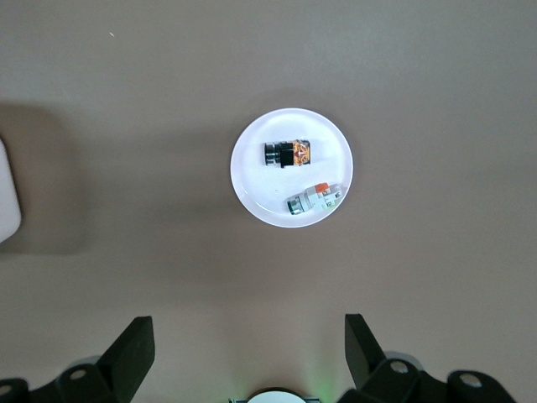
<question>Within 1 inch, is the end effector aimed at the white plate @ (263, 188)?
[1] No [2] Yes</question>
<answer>1</answer>
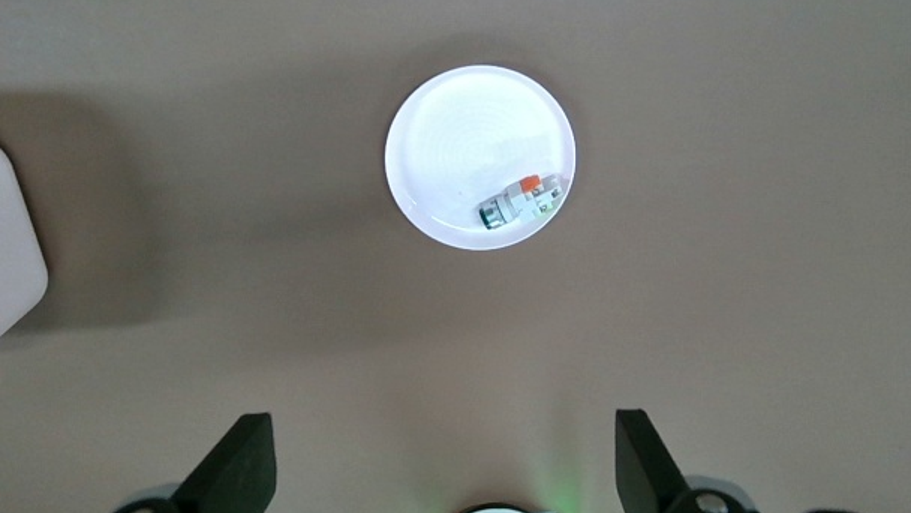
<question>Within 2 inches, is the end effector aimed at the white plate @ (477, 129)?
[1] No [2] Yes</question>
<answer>1</answer>
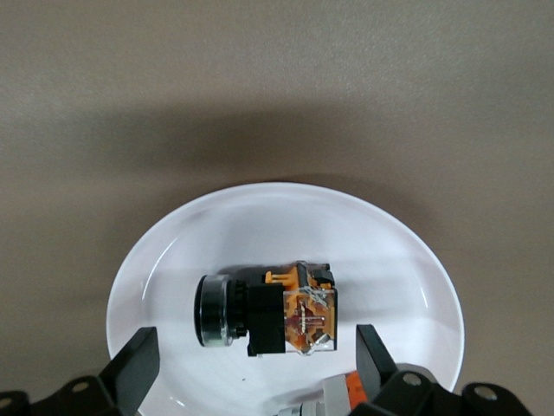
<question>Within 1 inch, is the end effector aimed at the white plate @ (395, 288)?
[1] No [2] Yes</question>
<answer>1</answer>
